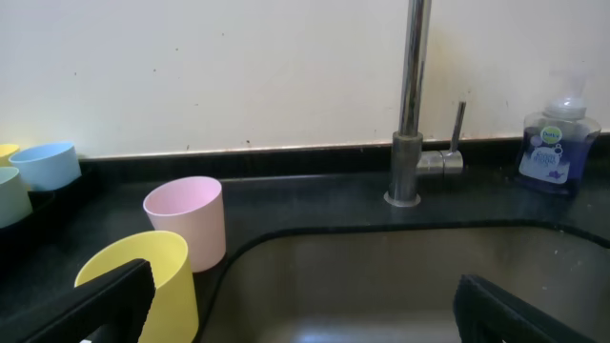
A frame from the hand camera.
To push the chrome faucet off the nearer of the photo's left and right edges, which side of it do I poke, left or right?
left
An instruction says 'move ___ from the pink cup seen at <183, 204> to reach the chrome faucet' in the camera's view. Which word would make it wrong, right or left?
left
From which side of the photo should a sideways-moving cover start so that the soap bottle seen at <562, 132> stays visible longer than the pink cup seen at <183, 204>, right or left?
left
A person faces the camera. To push the yellow cup seen at <159, 247> toward the soap bottle seen at <562, 132>, which way should they slide it, their right or left?
left
